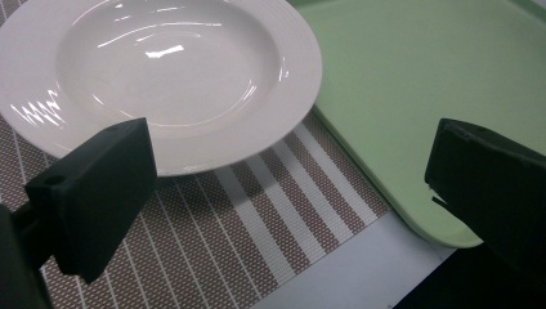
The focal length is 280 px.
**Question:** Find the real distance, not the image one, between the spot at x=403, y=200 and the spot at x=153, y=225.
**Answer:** It's about 16.1 centimetres.

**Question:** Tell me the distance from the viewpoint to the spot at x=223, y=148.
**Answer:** Looks like 15.7 centimetres.

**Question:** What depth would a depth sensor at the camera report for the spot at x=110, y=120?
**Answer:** 18.1 centimetres.

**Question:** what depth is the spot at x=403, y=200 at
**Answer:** Estimated at 19.0 centimetres.

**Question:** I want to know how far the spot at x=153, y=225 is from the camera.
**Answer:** The camera is 16.0 centimetres from the spot at x=153, y=225.

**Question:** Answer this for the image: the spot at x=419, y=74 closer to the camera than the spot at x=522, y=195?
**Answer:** No.

